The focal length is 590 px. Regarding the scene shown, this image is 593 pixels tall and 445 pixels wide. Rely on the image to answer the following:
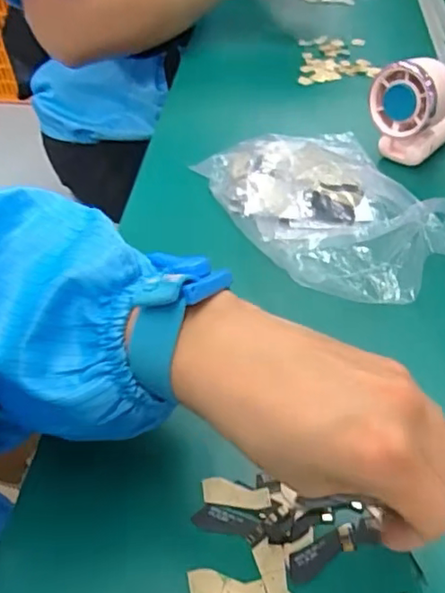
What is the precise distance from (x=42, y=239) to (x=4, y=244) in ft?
0.052

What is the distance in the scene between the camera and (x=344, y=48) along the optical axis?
0.713 m

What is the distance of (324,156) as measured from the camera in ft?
1.567

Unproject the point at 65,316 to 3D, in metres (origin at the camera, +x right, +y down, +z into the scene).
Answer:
(-0.061, 0.009, 0.246)

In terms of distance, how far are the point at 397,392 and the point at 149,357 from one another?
0.321ft

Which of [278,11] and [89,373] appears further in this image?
[278,11]

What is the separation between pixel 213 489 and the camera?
30.5cm

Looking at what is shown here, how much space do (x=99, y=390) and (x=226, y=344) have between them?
0.181 feet

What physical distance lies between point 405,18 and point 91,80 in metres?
0.450

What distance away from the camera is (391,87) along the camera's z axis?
18.84 inches

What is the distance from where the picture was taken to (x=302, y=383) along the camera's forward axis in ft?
0.691

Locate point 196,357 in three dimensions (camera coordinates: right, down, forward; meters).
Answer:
(-0.008, 0.024, 0.225)

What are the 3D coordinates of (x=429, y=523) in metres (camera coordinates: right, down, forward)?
(0.077, 0.085, 0.205)

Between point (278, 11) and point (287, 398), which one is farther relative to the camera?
point (278, 11)

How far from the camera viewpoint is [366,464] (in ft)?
0.658

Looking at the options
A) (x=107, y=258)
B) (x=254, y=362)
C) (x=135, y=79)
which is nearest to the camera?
(x=254, y=362)

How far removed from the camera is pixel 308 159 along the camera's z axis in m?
0.476

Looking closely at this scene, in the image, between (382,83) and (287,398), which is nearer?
(287,398)

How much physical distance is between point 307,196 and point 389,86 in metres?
0.116

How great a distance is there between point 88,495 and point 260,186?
0.263 meters

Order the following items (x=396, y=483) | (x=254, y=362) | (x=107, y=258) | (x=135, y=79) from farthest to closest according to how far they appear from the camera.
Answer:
(x=135, y=79)
(x=107, y=258)
(x=254, y=362)
(x=396, y=483)

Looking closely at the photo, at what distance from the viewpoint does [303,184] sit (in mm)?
472

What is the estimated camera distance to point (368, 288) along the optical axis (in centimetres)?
40.6
